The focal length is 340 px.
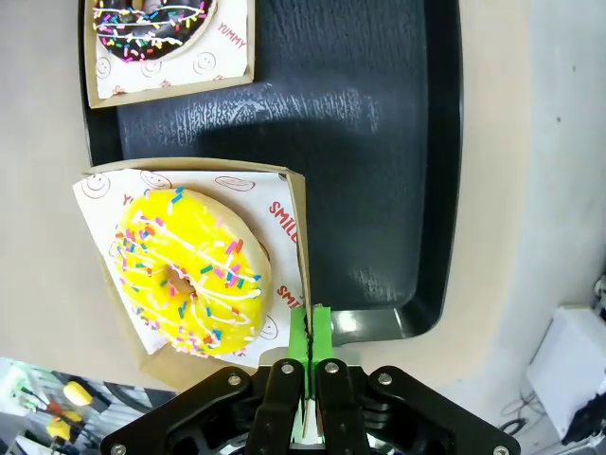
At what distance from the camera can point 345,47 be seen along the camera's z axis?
225 mm

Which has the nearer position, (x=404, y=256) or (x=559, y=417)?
(x=404, y=256)

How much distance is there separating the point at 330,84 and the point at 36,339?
0.488 meters

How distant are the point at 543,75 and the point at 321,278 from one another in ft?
4.177

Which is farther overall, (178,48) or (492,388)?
(492,388)

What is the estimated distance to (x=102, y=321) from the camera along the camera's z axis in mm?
337

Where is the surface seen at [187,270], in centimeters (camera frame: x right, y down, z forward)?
(-5.4, 1.6, 15.2)

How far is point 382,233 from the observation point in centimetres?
28.2

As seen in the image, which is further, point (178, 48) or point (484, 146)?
point (484, 146)

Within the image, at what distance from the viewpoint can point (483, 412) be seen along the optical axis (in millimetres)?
1677

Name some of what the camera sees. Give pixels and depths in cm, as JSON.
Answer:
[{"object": "yellow donut", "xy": [190, 275], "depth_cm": 15.2}, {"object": "shallow cardboard box", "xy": [300, 203], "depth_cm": 14.5}]

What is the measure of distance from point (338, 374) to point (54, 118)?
1.067 ft

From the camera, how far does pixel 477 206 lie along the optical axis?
0.274 m

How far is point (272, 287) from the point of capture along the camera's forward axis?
16.3 cm

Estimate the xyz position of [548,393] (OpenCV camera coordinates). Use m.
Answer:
(1.255, 0.811, 1.305)

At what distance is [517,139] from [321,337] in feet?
0.824

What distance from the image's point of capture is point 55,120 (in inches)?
9.84

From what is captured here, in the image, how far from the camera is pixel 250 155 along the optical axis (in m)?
0.258
